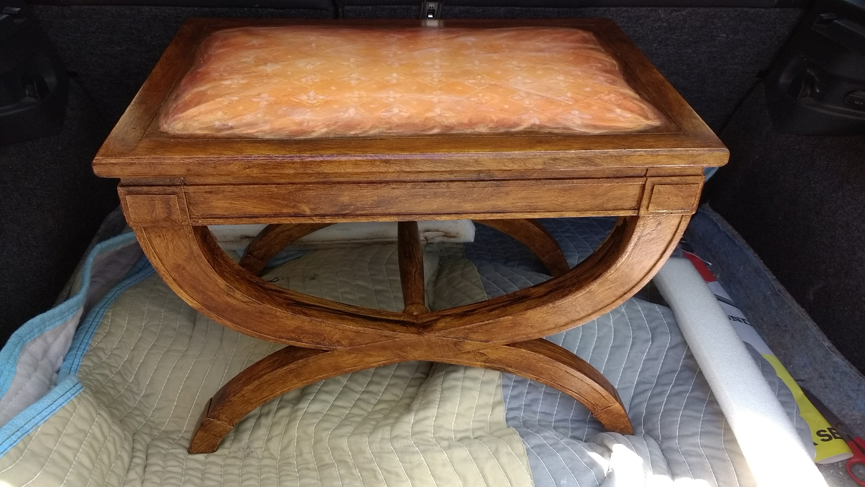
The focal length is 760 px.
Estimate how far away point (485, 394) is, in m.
0.882
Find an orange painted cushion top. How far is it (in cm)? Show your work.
Location: (401, 85)
Endpoints: (176, 88), (647, 102)
Apparent size = sqrt((647 - 176)^2 + (102 - 88)^2) = 471 px
Real size ≈ 42.2 cm
Depth = focal length * real size / apparent size = 760 * 42.2 / 471 = 68.1 cm
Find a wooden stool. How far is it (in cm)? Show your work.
Location: (405, 197)
Endpoints: (137, 231), (686, 223)
Apparent size = sqrt((686 - 137)^2 + (231 - 223)^2) = 549 px
Real size ≈ 47.4 cm
Depth = focal length * real size / apparent size = 760 * 47.4 / 549 = 65.6 cm
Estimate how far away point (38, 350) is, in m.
0.831
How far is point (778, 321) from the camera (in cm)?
101.5
